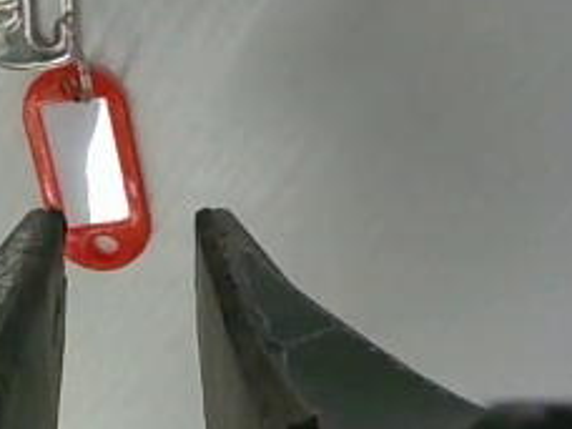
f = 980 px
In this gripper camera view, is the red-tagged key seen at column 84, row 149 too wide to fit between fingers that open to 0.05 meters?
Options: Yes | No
No

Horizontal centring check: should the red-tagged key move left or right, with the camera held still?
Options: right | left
right

